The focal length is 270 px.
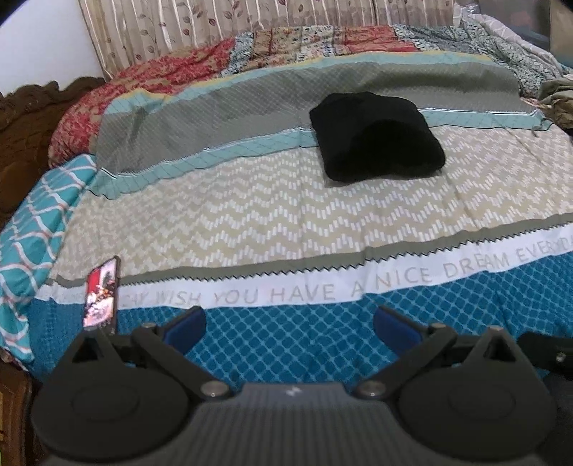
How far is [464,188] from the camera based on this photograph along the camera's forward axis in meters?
0.31

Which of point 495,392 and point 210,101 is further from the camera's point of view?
point 210,101

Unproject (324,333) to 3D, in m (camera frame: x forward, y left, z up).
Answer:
(0.241, -0.029, -0.081)

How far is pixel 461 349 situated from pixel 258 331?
20.1cm

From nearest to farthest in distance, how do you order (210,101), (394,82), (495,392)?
(495,392) → (394,82) → (210,101)

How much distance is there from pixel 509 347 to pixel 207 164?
22.23 inches

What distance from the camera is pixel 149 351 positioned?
2.90 inches

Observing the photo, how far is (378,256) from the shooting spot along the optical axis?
28.1 cm

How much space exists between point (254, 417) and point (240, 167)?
0.48 meters

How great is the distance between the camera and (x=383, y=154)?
34.5 centimetres

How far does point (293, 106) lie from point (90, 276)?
1.941 ft

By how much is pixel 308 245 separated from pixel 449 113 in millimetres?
454

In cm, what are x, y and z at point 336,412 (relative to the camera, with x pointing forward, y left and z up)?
(5.1, -1.0, -3.7)

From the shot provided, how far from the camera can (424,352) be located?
7.4 centimetres

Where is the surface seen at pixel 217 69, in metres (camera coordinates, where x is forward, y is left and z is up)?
(0.814, 0.283, 0.663)

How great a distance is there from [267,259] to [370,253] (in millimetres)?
119

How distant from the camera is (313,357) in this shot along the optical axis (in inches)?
8.94

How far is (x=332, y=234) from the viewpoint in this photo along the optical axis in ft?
1.05

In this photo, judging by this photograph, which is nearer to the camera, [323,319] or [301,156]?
[323,319]

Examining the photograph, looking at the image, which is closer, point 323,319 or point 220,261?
point 323,319

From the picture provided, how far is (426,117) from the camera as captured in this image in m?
0.46

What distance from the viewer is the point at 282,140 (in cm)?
52.1

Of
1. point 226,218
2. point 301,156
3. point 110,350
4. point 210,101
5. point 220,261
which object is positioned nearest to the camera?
point 110,350
